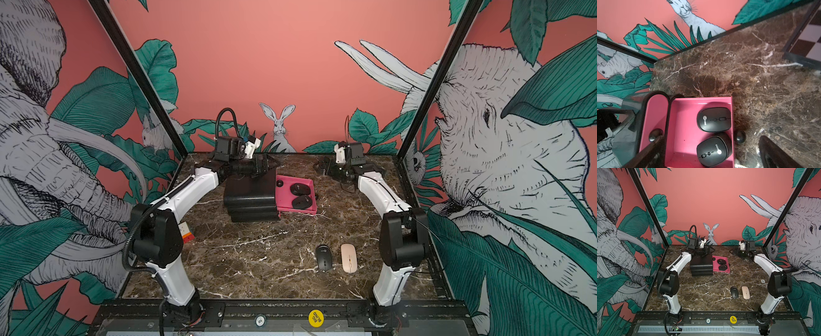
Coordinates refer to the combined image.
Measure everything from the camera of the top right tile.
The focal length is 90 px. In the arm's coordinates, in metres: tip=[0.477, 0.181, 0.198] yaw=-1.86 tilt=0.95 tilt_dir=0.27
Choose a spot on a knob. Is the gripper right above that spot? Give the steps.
Knob: pixel (739, 136)
Where the gripper would land: (754, 126)
Gap right in the image ≈ -0.025 m
Gap up in the image ≈ -0.018 m
Image right, in the arm's axes = (cos(yaw), sin(yaw)) = (cos(-1.86), sin(-1.86)) = (-0.285, -0.958)
Image up, in the arm's axes = (-sin(yaw), cos(yaw)) = (0.958, -0.285)
Move = gap right · image right + gap up · image up = -0.025 · (-0.285, -0.958) + (-0.018) · (0.958, -0.285) = (-0.010, 0.029) m
Goal = tip + move = (0.477, 0.181) + (-0.010, 0.029) = (0.467, 0.210) m
Distance to move = √((-0.010)² + 0.029²) = 0.031 m
Lined up (within 0.02 m)? 0.031 ≥ 0.02, so no
